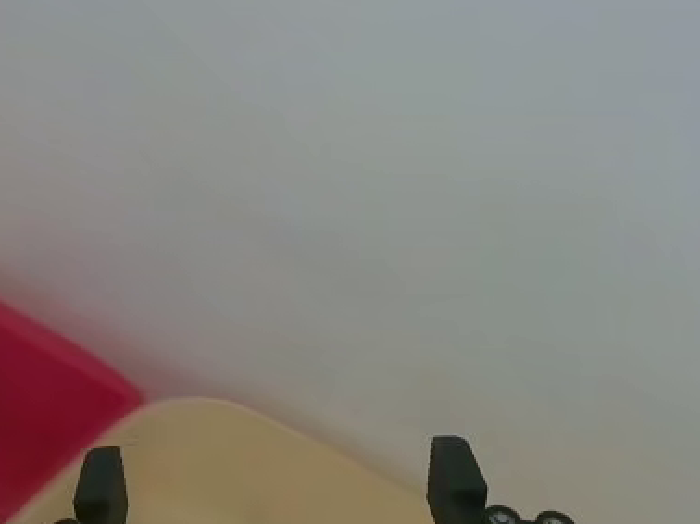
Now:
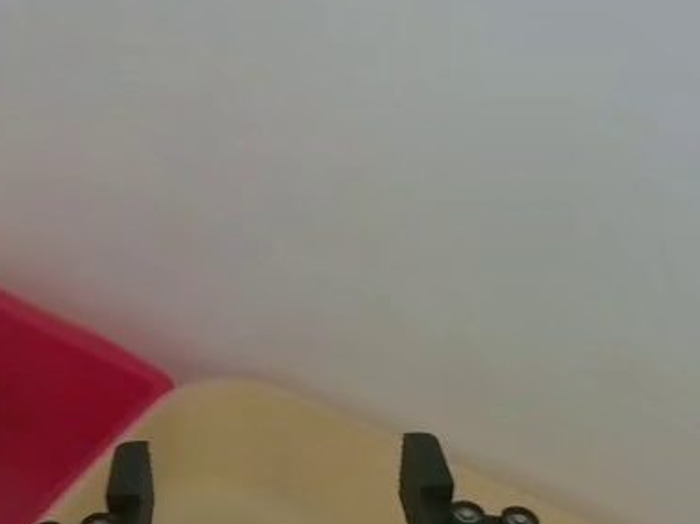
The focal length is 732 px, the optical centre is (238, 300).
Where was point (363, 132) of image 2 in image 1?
[253, 26]
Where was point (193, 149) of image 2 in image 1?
[71, 36]
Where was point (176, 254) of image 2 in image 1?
[52, 157]
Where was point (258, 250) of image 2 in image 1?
[139, 157]
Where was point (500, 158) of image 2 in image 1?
[397, 64]
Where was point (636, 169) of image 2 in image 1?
[536, 85]
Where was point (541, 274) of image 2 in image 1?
[432, 198]
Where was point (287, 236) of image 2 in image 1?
[170, 142]
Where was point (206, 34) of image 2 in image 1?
out of view
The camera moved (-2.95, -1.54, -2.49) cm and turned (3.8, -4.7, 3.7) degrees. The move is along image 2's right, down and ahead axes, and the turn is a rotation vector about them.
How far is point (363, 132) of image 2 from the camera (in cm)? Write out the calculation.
Same point in image 1: (253, 26)
Lens distortion: small
With the camera's turn undone = (253, 26) rotated by (-3.8, 4.7, -3.7) degrees = (296, 77)
Shift in x = 296 - 363 = -67 px
Pixels from centre = 296 - 238 = 58 px
Depth = (focal length * move right - pixels from centre * move ahead) / shift = (732 * (-2.95) - 58 * (-2.49)) / (-67) = (-2159.4 - (-144.42)) / (-67) = -2014.98 / (-67) = 30.1 cm
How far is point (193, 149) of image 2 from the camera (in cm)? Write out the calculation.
Same point in image 1: (71, 36)
Lens distortion: small
With the camera's turn undone = (71, 36) rotated by (-3.8, 4.7, -3.7) degrees = (121, 102)
Shift in x = 121 - 193 = -72 px
Pixels from centre = 121 - 238 = -117 px
Depth = (focal length * move right - pixels from centre * move ahead) / shift = (732 * (-2.95) - (-117) * (-2.49)) / (-72) = (-2159.4 - 291.33) / (-72) = -2450.73 / (-72) = 34.0 cm
